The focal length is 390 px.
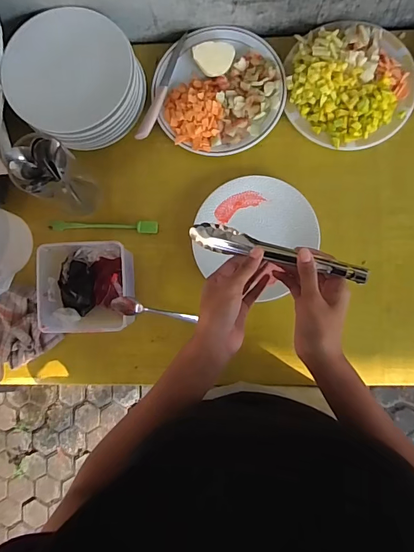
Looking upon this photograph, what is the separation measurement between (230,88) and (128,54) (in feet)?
0.569

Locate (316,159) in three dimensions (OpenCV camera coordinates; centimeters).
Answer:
(18.6, -19.7, 66.9)

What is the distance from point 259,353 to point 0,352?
1.391 feet

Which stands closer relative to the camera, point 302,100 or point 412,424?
point 302,100

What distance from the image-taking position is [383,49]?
0.656 meters

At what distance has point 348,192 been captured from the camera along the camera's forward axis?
0.666 metres

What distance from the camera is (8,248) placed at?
64.4cm

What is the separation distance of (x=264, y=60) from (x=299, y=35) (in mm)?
87

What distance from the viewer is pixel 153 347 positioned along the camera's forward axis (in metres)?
0.664

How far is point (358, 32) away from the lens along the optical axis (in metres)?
0.650

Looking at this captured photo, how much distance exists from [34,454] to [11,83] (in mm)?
1304

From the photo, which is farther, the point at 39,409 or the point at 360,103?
the point at 39,409

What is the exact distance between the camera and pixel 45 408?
1.450 m

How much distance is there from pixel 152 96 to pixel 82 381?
0.506 m

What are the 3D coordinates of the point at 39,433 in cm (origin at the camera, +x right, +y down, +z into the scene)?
(-61.7, 57.9, 144.8)

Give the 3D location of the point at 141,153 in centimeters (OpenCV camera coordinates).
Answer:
(-11.2, -21.0, 67.4)

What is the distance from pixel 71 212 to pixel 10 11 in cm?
32.7

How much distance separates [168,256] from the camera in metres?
0.678

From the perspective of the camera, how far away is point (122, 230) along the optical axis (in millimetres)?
683

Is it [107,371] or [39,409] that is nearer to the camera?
[107,371]

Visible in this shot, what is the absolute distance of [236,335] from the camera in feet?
1.437
